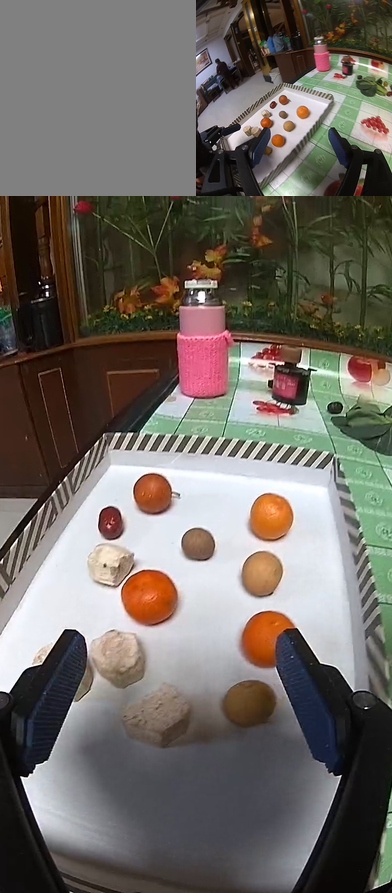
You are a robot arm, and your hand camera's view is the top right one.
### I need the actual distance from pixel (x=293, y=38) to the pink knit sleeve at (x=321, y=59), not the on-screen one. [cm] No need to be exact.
Approximately 113 cm

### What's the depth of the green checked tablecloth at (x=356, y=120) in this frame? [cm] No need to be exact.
Approximately 20 cm

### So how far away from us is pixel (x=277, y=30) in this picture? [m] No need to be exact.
Approximately 1.60 m

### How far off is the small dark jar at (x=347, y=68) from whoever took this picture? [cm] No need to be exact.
Approximately 37 cm

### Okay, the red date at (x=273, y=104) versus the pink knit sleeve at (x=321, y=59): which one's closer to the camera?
The red date

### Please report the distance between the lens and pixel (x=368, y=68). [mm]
Approximately 380 mm

